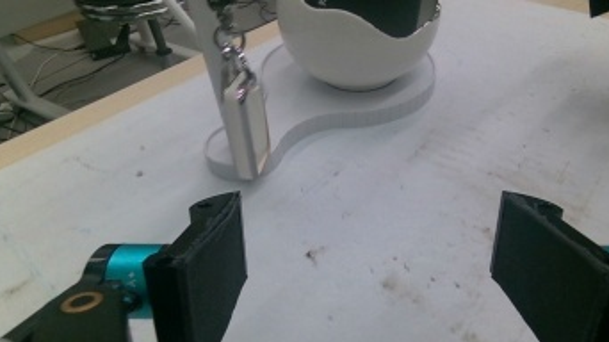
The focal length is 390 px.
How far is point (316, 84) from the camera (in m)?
0.347
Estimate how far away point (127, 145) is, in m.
0.319
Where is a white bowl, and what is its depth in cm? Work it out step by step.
Pixel: (358, 45)
Edge pixels: (287, 45), (430, 45)
Apparent size = 430 − 287 = 143 px
Physical size ≈ 11.2 cm
Distance from the camera = focal length × physical size ÷ apparent size = 390 × 11.2 ÷ 143 = 30.5 cm
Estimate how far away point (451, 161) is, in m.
0.293
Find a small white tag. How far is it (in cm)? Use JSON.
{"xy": [246, 125], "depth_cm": 25.3}
